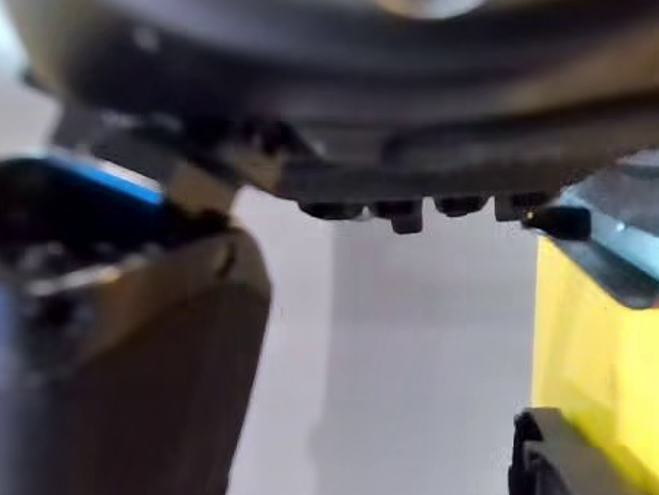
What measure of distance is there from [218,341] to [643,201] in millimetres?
138

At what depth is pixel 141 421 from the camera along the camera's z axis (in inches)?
2.32

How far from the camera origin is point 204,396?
0.223ft

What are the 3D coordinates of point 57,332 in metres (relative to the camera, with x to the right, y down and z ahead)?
(-0.027, 0.009, 0.047)

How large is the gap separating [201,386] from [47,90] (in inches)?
1.72

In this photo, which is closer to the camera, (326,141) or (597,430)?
(326,141)

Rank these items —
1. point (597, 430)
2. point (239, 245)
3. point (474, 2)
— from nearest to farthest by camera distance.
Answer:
point (474, 2) → point (239, 245) → point (597, 430)

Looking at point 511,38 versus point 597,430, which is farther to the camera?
point 597,430

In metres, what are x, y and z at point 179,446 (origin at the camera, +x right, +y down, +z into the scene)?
(-0.022, 0.030, 0.066)

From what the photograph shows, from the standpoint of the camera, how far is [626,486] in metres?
0.169

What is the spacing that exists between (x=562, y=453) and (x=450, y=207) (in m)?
0.179

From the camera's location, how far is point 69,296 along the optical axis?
0.156 feet

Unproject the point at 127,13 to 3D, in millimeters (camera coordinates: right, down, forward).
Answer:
(-20, -23, 50)

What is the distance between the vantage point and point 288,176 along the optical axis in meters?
0.074

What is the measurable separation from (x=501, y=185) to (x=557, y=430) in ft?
0.717

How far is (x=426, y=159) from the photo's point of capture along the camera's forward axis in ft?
0.216

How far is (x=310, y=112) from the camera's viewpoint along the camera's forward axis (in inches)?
2.19

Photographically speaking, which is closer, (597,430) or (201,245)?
(201,245)

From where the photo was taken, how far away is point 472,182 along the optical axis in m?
0.077

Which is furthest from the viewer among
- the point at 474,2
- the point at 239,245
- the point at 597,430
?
the point at 597,430

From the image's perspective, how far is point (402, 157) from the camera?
0.065 metres
